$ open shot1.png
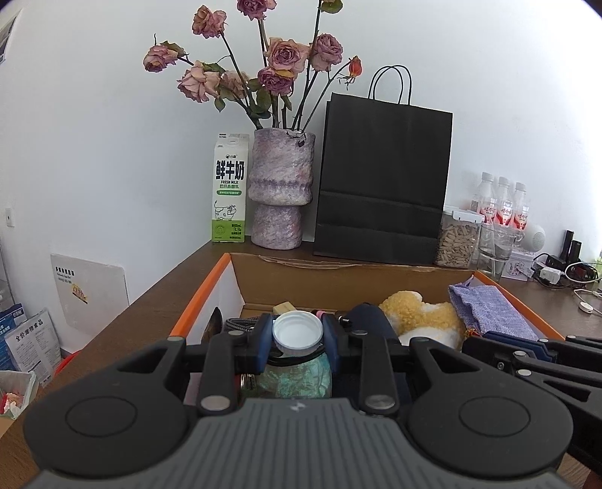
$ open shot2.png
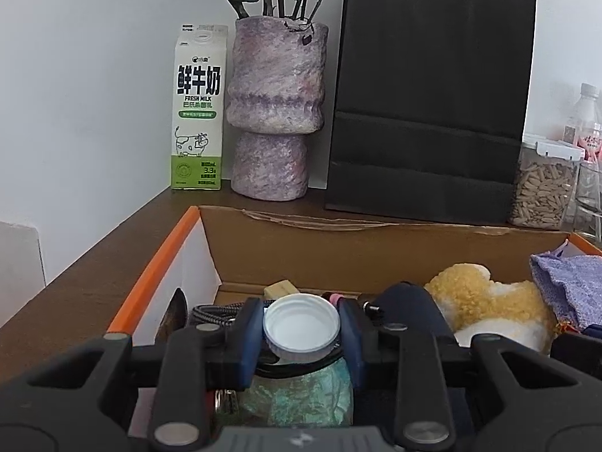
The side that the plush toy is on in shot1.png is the right.
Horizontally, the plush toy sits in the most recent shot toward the right.
